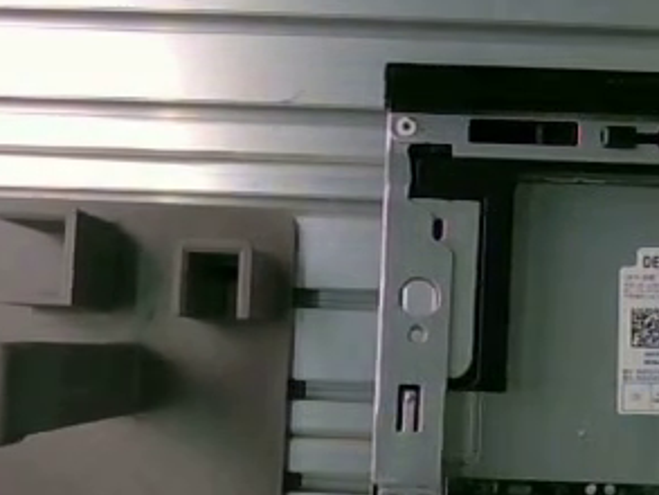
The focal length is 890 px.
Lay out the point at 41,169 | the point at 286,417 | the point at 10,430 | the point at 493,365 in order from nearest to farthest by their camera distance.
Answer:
the point at 493,365
the point at 10,430
the point at 286,417
the point at 41,169

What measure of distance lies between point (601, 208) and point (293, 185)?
194 millimetres

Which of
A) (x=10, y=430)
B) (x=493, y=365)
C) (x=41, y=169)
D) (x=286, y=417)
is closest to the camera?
(x=493, y=365)

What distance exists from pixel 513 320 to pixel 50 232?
0.792 feet

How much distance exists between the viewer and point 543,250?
0.224m

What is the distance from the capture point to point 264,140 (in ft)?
1.316

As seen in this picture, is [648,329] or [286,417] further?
[286,417]

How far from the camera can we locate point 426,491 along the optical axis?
206 mm

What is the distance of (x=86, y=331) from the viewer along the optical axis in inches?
15.47

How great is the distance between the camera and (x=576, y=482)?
21.7 centimetres

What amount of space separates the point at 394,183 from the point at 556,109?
4.4 cm

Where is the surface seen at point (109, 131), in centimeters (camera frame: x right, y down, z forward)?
(-9.6, -5.0, 41.0)

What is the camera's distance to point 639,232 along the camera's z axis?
0.726 feet

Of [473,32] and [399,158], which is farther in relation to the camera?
[473,32]

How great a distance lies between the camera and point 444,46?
0.397m

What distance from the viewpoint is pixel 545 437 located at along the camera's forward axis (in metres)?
0.219

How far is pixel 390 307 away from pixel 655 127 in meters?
0.079

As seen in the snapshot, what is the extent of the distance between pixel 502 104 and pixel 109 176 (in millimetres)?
235

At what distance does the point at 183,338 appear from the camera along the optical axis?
1.274 feet

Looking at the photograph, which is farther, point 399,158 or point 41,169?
point 41,169

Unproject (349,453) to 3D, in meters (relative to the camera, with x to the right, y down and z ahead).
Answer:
(0.009, 0.089, 0.380)

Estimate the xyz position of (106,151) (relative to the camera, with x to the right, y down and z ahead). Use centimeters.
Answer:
(-9.7, -4.1, 40.9)

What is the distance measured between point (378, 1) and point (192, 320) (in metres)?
0.162
